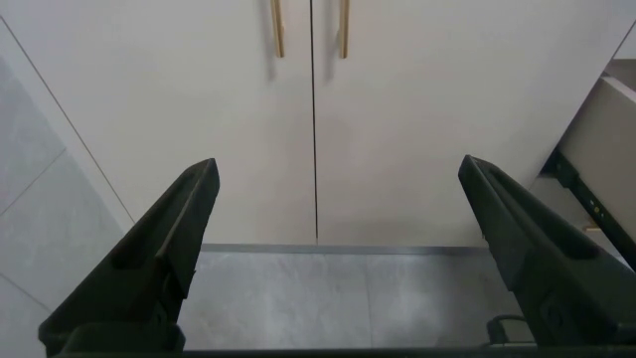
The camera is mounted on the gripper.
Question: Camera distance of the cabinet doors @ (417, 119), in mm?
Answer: 510

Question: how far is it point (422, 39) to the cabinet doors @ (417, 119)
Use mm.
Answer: 126

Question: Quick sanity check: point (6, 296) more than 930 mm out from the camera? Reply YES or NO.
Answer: NO.

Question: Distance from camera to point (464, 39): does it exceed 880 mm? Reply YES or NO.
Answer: NO.

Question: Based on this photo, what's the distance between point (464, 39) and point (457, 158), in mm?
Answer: 210

